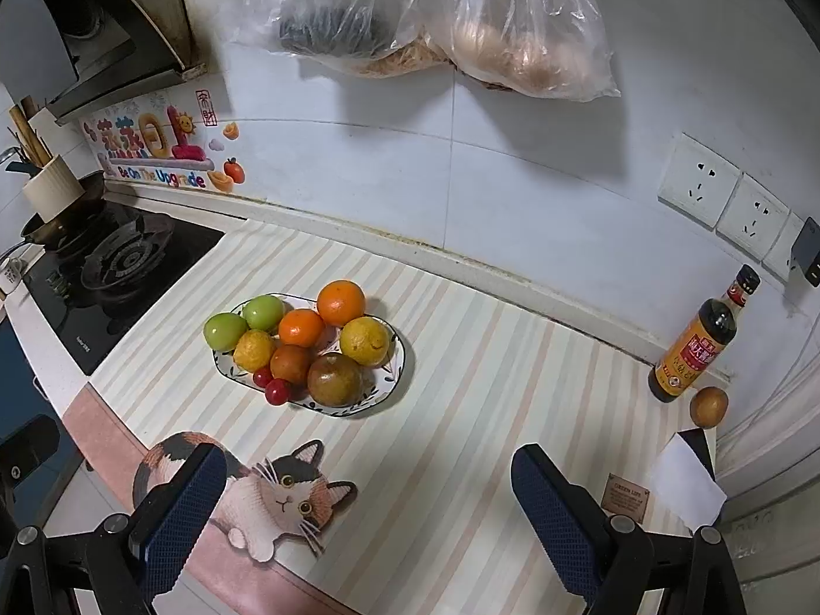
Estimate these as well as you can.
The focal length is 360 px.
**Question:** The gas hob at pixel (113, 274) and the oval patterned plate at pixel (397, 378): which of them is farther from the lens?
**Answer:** the gas hob

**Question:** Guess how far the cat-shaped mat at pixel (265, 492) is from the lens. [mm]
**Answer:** 394 millimeters

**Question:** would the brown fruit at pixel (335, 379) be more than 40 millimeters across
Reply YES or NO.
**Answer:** YES

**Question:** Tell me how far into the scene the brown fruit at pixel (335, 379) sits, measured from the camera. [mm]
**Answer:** 408 millimeters

